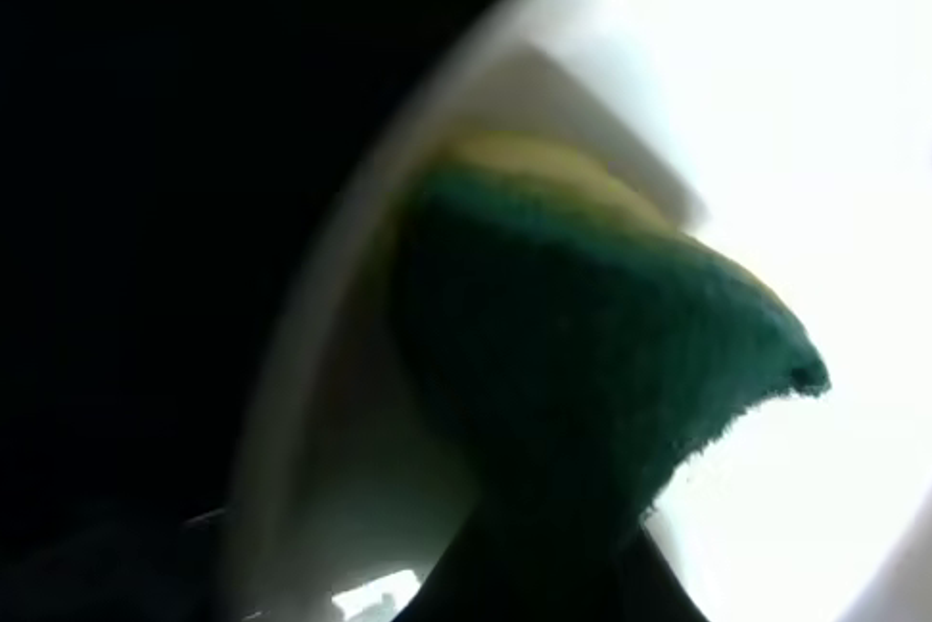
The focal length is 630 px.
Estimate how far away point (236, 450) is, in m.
0.087
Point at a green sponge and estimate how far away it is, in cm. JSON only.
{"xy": [595, 340], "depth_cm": 8.0}
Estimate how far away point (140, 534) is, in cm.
8.4
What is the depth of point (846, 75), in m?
0.119
